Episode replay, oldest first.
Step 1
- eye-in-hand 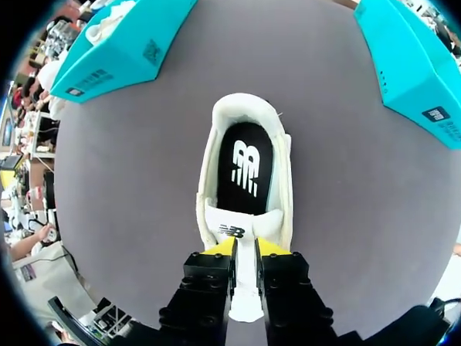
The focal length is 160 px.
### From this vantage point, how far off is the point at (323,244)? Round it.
19 cm

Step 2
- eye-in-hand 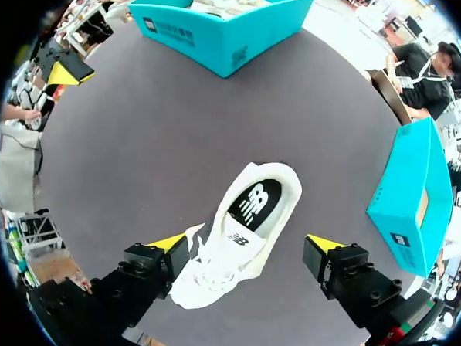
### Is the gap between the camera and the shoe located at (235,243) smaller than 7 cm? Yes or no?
no

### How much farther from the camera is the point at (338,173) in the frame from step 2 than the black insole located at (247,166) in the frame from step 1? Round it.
9 cm

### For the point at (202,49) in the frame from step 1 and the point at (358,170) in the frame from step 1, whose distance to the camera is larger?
the point at (202,49) in the frame from step 1

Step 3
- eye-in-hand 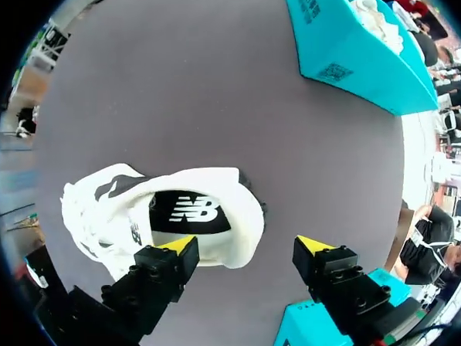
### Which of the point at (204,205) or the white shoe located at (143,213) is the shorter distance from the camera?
the white shoe located at (143,213)

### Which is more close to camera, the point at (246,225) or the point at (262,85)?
the point at (246,225)

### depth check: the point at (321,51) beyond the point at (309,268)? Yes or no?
yes

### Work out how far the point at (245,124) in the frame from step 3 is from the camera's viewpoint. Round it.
20 cm

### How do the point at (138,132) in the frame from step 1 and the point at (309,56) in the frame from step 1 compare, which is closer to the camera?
the point at (309,56) in the frame from step 1

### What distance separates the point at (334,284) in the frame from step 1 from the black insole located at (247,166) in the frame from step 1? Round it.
25 cm

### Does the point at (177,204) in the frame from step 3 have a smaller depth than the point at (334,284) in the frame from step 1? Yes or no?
yes

